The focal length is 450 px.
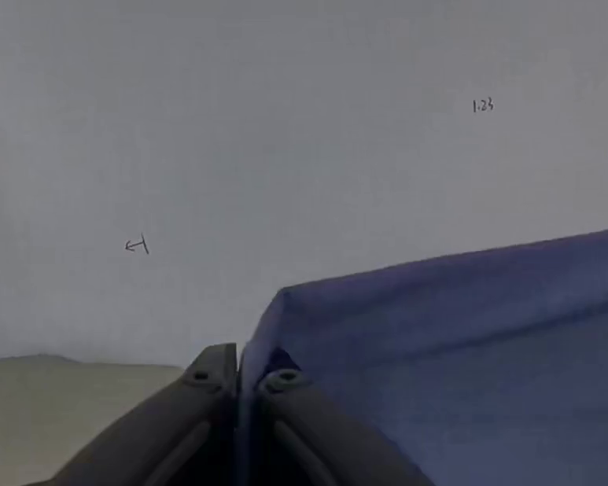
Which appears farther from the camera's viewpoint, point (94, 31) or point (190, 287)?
point (190, 287)

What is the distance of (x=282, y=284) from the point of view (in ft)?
2.69

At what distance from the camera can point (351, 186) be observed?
0.75m

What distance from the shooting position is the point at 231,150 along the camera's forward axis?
0.71 meters

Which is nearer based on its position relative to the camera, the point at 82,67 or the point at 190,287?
the point at 82,67

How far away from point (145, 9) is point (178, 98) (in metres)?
0.16

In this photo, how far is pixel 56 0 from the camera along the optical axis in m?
0.59

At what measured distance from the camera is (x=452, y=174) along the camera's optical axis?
0.74 metres

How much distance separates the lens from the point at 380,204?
761mm

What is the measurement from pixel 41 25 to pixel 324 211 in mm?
594

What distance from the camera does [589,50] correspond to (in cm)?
65.5

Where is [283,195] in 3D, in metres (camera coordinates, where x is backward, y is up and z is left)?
(-0.749, 0.080, 0.034)

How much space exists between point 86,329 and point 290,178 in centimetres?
54.7

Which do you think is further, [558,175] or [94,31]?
[558,175]

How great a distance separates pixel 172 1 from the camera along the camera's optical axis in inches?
23.76

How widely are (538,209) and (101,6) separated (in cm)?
85.6

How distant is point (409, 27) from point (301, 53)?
17.9 cm

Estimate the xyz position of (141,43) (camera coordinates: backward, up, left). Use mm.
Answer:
(-630, 317, 258)

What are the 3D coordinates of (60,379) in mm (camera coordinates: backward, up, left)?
(-815, -303, 489)

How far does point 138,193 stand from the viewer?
0.74 meters

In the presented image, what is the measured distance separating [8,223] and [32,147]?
0.18 metres
